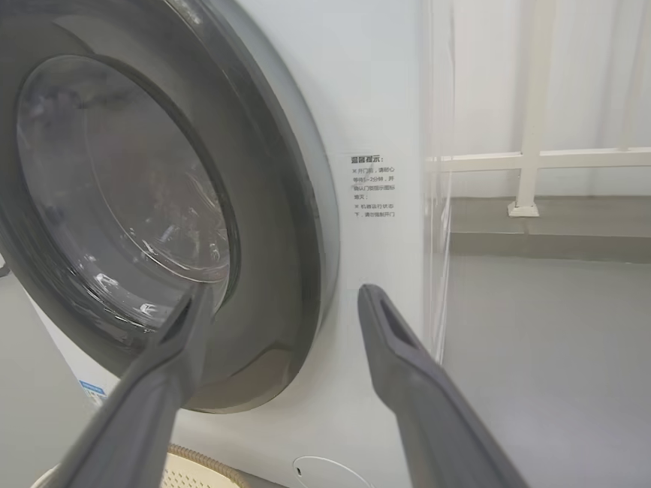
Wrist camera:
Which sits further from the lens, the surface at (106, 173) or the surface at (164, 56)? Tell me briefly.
The surface at (106, 173) is more distant.
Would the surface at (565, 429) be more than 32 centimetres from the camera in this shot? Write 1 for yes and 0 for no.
1
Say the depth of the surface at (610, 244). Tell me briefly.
Roughly 99.8 centimetres from the viewpoint.
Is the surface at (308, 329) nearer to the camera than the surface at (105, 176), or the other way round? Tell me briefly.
The surface at (308, 329), by the look of it.
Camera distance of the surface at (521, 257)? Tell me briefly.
106.6 centimetres from the camera.
